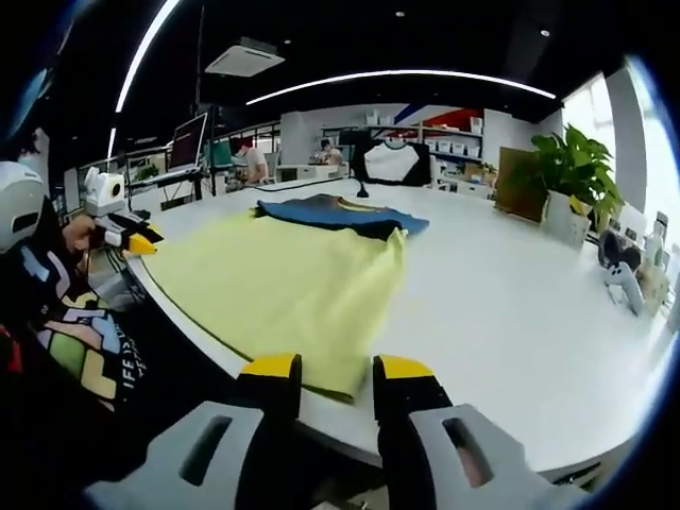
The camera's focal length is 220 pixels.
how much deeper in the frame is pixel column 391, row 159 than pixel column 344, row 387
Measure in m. The depth of pixel column 391, row 159 exceeds that of pixel column 344, row 387 by 1.090 m.
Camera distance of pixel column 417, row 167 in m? The range from the camera to pixel column 417, row 167 is 1.124 m.
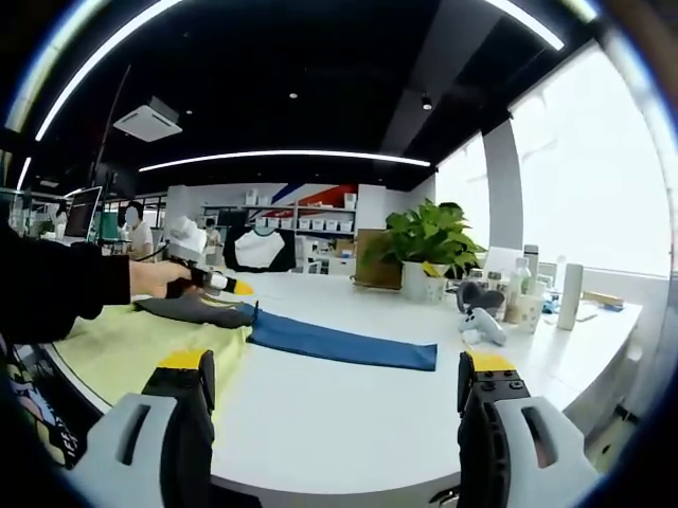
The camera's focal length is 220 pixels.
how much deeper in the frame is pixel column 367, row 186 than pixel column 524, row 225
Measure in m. The depth of pixel column 367, row 186 exceeds that of pixel column 524, row 225 by 3.780 m.
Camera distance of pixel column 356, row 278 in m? The range from the camera to pixel column 356, row 278 is 1.005 m.
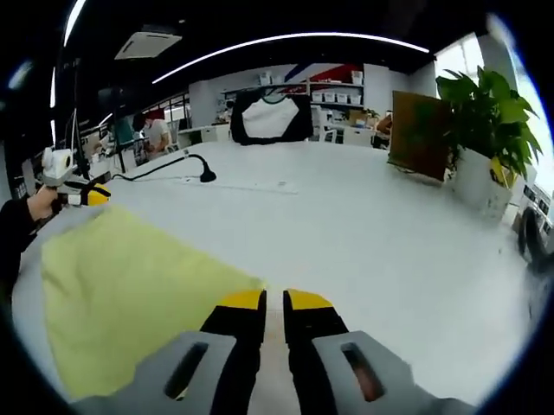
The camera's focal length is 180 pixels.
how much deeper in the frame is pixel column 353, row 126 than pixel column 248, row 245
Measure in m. The depth of pixel column 353, row 126 exceeds that of pixel column 248, row 245 by 2.126 m.
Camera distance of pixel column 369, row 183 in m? The range from the camera to pixel column 369, row 183 is 0.346 m.
